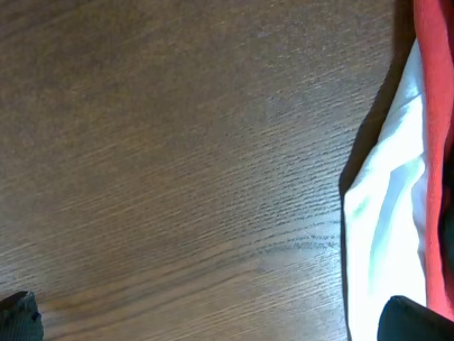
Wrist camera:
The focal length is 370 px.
Prompt: What is the lateral distance, with direction, from the gripper tips to the white garment at (386, 196) (millimetres)? A rough figure will do.
Response: right: 102

Prompt: how far is the red garment at (435, 19) off the gripper centerline, left or right (millimetres)? A rough figure will do.
Response: right: 108

Prompt: Ignoring left-right and up-down, how far ahead of the fingers along the approach axis is the white garment at (386, 196) (millimetres)? A rough figure will do.
Response: 118

Prompt: From the gripper's perspective, how far above or below its aim is the red garment at (435, 19) (millimetres)? A rough figure will do.
Response: up: 69

